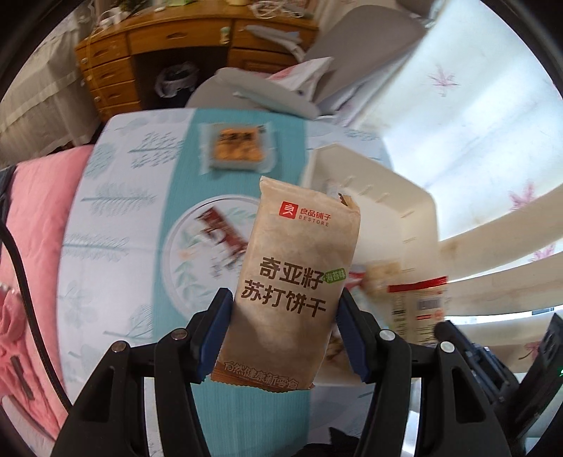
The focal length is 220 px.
- Find the distance between the orange label near (238, 149) and the camera.
- approximately 12.3 inches
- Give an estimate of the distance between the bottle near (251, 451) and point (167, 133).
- not visible
